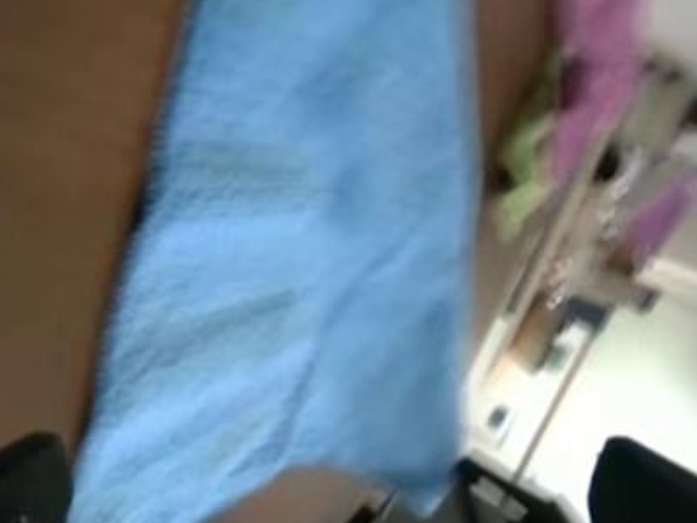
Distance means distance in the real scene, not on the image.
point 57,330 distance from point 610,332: 3597 millimetres
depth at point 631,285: 1743 millimetres
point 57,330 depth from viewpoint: 155 millimetres
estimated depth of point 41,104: 122 millimetres
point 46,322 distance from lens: 150 millimetres
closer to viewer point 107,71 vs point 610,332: point 107,71
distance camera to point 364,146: 250 millimetres
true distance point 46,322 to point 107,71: 68 millimetres
